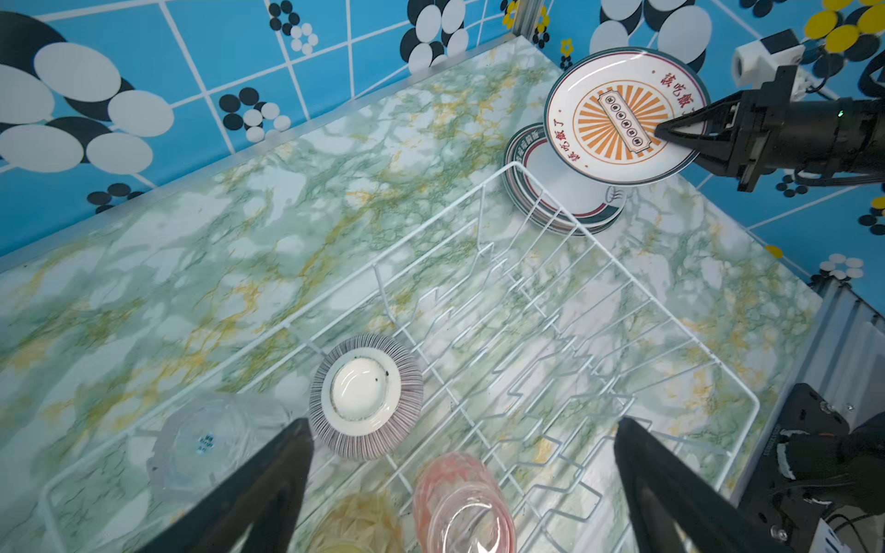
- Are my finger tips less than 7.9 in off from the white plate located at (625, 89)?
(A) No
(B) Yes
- (A)
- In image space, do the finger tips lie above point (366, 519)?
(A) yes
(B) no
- (A)
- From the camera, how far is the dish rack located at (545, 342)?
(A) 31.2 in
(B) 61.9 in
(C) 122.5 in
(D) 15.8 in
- (D)
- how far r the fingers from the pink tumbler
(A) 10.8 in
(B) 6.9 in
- (B)
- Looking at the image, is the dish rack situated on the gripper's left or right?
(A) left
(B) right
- (B)
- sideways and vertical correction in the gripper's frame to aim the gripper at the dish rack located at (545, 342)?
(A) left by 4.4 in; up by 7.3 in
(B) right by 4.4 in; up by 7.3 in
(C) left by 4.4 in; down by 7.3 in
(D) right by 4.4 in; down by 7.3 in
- (D)
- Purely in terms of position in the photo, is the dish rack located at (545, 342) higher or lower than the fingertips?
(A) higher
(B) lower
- (A)
